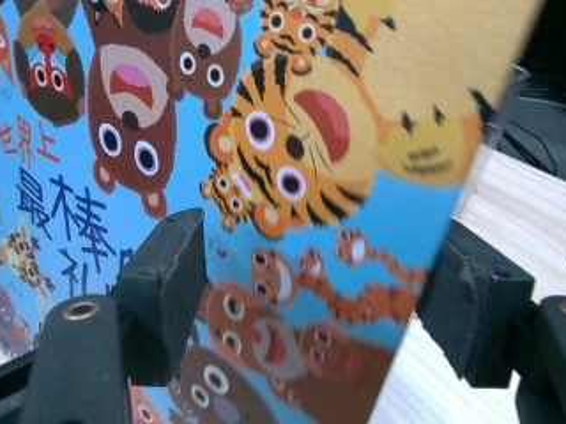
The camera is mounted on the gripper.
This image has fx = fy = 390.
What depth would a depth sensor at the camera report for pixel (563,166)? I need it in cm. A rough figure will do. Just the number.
140
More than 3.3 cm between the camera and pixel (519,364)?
Yes.
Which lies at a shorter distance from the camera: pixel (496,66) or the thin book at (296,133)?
pixel (496,66)
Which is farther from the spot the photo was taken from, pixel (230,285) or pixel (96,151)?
pixel (96,151)
